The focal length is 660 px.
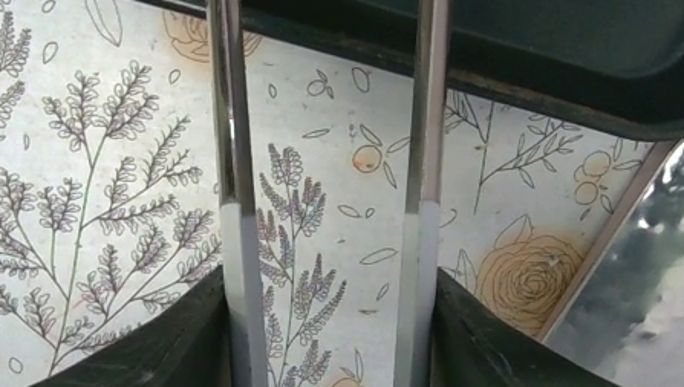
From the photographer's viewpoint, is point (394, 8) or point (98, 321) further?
point (98, 321)

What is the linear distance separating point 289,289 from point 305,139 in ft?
0.176

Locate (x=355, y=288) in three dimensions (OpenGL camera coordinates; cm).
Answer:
(0.5, -3.3, -23.0)

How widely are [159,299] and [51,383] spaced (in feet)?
0.484

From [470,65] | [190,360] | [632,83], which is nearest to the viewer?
[190,360]

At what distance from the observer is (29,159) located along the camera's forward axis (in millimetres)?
205

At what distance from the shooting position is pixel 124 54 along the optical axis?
197 mm

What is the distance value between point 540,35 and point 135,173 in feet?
0.439

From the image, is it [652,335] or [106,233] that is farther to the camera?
[652,335]

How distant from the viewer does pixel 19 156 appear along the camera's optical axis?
205 millimetres

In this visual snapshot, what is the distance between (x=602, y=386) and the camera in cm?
8.1

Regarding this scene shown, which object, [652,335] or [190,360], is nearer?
[190,360]

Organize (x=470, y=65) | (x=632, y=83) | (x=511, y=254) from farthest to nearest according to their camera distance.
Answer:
(x=511, y=254) > (x=632, y=83) > (x=470, y=65)

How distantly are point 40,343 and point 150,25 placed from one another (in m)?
0.117

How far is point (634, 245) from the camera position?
0.230m

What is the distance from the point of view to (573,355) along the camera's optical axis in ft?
0.800

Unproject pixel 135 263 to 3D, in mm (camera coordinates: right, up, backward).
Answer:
(-69, -24, -220)

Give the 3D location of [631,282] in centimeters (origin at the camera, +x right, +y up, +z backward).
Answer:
(10.3, -3.2, -23.6)

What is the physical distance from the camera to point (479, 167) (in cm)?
21.9

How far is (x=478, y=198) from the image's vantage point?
223mm

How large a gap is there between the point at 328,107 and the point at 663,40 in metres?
0.107

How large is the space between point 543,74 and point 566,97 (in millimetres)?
12

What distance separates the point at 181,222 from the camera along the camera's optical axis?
0.217 meters
